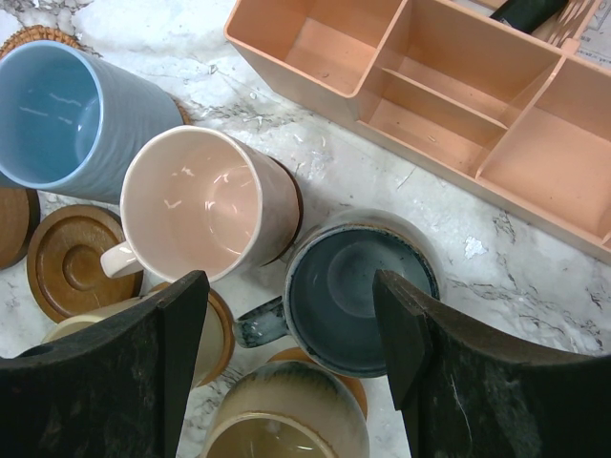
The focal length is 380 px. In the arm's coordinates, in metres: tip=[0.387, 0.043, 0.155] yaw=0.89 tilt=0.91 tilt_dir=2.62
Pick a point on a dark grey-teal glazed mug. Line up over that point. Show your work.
Dark grey-teal glazed mug: pixel (326, 304)
Where the gripper would land: (320, 262)
Offset right in the picture ≈ 0.001 m
Offset up in the picture ≈ -0.029 m
Picture right, in the arm's axes = (cos(yaw), sin(yaw)) = (cos(0.89), sin(0.89)) = (0.629, 0.777)
Picture up, in the arm's axes = (-sin(yaw), cos(yaw)) = (-0.777, 0.629)
Move = offset right · picture right + offset up · picture up = 0.001 · (0.629, 0.777) + (-0.029) · (-0.777, 0.629) = (0.023, -0.017) m
Goal = tip + move = (0.387, 0.043) + (0.023, -0.017) = (0.410, 0.026) m
Length of the move = √(0.023² + (-0.017)²) = 0.029 m
Lined up already (within 0.02 m)? 0.029 ≥ 0.02, so no
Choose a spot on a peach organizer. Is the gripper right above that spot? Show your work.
Peach organizer: pixel (491, 105)
Where the gripper would land: (320, 262)
Offset right in the picture ≈ 0.110 m
Offset up in the picture ≈ 0.102 m
Picture right, in the arm's axes = (cos(yaw), sin(yaw)) = (cos(0.89), sin(0.89)) = (0.629, 0.777)
Picture up, in the arm's axes = (-sin(yaw), cos(yaw)) = (-0.777, 0.629)
Move = offset right · picture right + offset up · picture up = 0.110 · (0.629, 0.777) + 0.102 · (-0.777, 0.629) = (-0.010, 0.150) m
Goal = tip + move = (0.387, 0.043) + (-0.010, 0.150) = (0.377, 0.193) m
Length of the move = √((-0.010)² + 0.150²) = 0.150 m
Lined up (within 0.02 m)? 0.150 ≥ 0.02, so no
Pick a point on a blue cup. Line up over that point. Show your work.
Blue cup: pixel (77, 114)
Where the gripper would land: (320, 262)
Offset right in the picture ≈ -0.202 m
Offset up in the picture ≈ 0.114 m
Picture right, in the arm's axes = (cos(yaw), sin(yaw)) = (cos(0.89), sin(0.89)) = (0.629, 0.777)
Picture up, in the arm's axes = (-sin(yaw), cos(yaw)) = (-0.777, 0.629)
Move = offset right · picture right + offset up · picture up = -0.202 · (0.629, 0.777) + 0.114 · (-0.777, 0.629) = (-0.216, -0.085) m
Goal = tip + move = (0.387, 0.043) + (-0.216, -0.085) = (0.171, -0.042) m
Length of the move = √((-0.216)² + (-0.085)²) = 0.232 m
Lined up already (within 0.02 m)? 0.232 ≥ 0.02, so no
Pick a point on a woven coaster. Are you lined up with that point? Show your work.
Woven coaster: pixel (36, 32)
Where the gripper would land: (320, 262)
Offset right in the picture ≈ -0.258 m
Offset up in the picture ≈ 0.196 m
Picture right, in the arm's axes = (cos(yaw), sin(yaw)) = (cos(0.89), sin(0.89)) = (0.629, 0.777)
Picture up, in the arm's axes = (-sin(yaw), cos(yaw)) = (-0.777, 0.629)
Move = offset right · picture right + offset up · picture up = -0.258 · (0.629, 0.777) + 0.196 · (-0.777, 0.629) = (-0.315, -0.077) m
Goal = tip + move = (0.387, 0.043) + (-0.315, -0.077) = (0.072, -0.034) m
Length of the move = √((-0.315)² + (-0.077)²) = 0.324 m
Lined up (within 0.02 m)? 0.324 ≥ 0.02, so no
